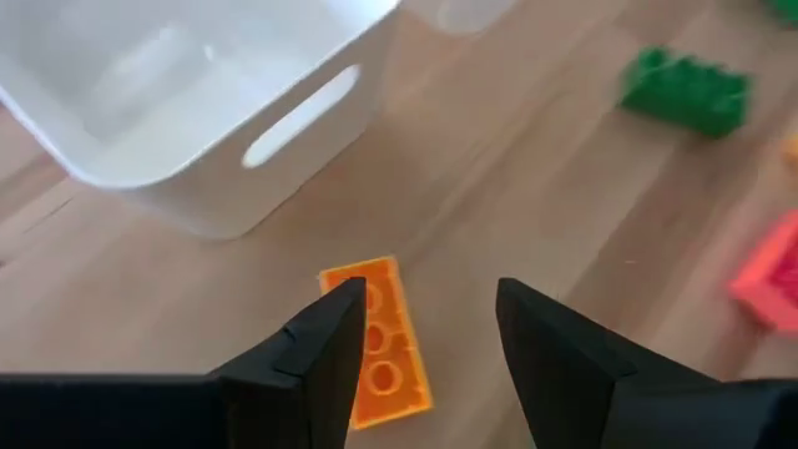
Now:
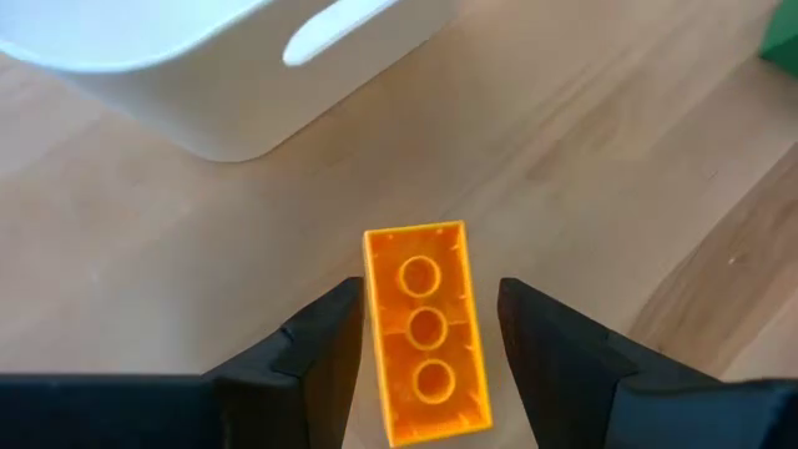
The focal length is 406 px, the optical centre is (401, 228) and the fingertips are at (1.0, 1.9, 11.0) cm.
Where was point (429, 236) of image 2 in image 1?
[369, 269]
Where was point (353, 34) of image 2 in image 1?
[298, 139]
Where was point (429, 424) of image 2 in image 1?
[383, 411]
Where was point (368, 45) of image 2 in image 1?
[313, 144]
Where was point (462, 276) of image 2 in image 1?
[397, 296]
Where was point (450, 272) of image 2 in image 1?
[388, 294]
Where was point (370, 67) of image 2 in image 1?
[321, 158]
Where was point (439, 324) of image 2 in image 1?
[382, 335]
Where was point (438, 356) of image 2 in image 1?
[385, 358]
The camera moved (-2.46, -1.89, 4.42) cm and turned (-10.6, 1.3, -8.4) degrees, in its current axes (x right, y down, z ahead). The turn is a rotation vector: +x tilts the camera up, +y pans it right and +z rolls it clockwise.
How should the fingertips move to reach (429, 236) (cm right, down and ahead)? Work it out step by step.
Same point in image 1: (369, 269)
Lens distortion: small
Corrected for the turn = (369, 269) rotated by (10.6, -1.3, 8.4) degrees = (360, 188)
Shift in x = 360 - 429 = -69 px
Pixels from centre = 360 - 401 = -41 px
Depth = (focal length × move right - pixels from centre × move ahead) / shift = (406 × (-2.46) - (-41) × 4.42) / (-69) = (-998.76 - (-181.22)) / (-69) = -817.54 / (-69) = 11.8 cm
Right of the camera = (x - centre x) × depth / focal length = (429 - 401) × 11.8 / 406 = 0.8 cm
Down from the camera = (y - centre y) × depth / focal length = (236 - 228) × 11.8 / 406 = 0.2 cm
From the fingertips = (right, down, depth) - fingertips = (0.8, 0.2, 11.8) - (1.0, 1.9, 11.0) = (-0.2, -1.7, 0.8) cm
Is that point where the fingertips would close? maybe
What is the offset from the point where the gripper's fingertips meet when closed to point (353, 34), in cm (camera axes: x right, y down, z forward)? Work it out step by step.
Same point in image 1: (298, 139)
Lens distortion: small
Corrected for the turn = (298, 139) rotated by (10.6, -1.3, 8.4) degrees = (302, 39)
Shift in x = 302 - 353 = -51 px
Pixels from centre = 302 - 401 = -99 px
Depth = (focal length × move right - pixels from centre × move ahead) / shift = (406 × (-2.46) - (-99) × 4.42) / (-51) = (-998.76 - (-437.58)) / (-51) = -561.18 / (-51) = 11.0 cm
Right of the camera = (x - centre x) × depth / focal length = (353 - 401) × 11.0 / 406 = -1.3 cm
Down from the camera = (y - centre y) × depth / focal length = (34 - 228) × 11.0 / 406 = -5.3 cm
From the fingertips = (right, down, depth) - fingertips = (-1.3, -5.3, 11.0) - (1.0, 1.9, 11.0) = (-2.3, -7.2, 0.0) cm
Is that point where the fingertips would close? no
